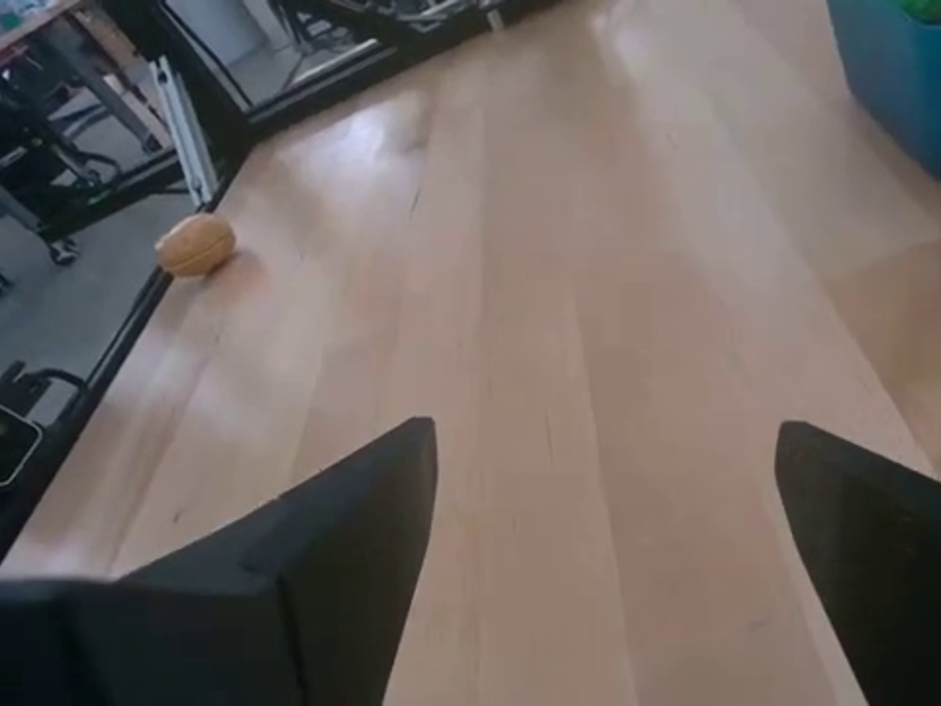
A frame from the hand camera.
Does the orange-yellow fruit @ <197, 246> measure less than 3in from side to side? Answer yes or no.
Yes.
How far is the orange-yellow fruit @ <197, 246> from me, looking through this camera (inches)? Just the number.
18.4
